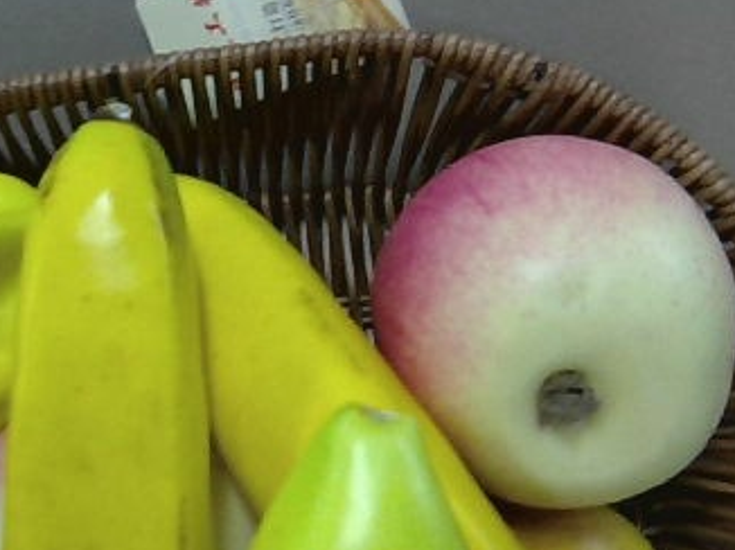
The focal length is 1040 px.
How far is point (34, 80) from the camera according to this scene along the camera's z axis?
251mm

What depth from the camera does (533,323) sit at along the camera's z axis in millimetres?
216

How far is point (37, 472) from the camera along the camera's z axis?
0.190 metres

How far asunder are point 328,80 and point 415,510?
6.36 inches

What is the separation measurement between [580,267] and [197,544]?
0.304ft

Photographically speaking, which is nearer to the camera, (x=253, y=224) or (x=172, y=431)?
(x=172, y=431)

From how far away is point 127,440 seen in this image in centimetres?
19.1

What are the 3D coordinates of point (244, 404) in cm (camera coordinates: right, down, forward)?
(-2.5, 2.7, 21.5)

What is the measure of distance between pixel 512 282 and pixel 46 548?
0.104 metres

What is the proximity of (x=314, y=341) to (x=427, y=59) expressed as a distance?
8.6 centimetres

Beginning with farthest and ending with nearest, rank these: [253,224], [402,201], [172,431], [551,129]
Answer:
[402,201], [551,129], [253,224], [172,431]

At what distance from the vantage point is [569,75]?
0.853ft

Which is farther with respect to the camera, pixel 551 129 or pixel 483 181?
pixel 551 129

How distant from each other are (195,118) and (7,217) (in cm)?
5.8

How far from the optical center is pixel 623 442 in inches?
8.82

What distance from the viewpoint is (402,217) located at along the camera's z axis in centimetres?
24.5

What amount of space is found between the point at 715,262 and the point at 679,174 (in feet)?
0.140

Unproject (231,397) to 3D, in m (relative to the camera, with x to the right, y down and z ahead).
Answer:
(-0.028, 0.025, 0.216)

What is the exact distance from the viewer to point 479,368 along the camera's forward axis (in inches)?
8.63

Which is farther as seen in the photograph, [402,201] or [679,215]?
[402,201]

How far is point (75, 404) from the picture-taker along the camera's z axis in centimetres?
19.1

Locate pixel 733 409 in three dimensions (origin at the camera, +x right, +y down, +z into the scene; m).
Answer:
(0.092, 0.034, 0.281)

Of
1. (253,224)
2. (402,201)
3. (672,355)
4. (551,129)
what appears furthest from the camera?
(402,201)
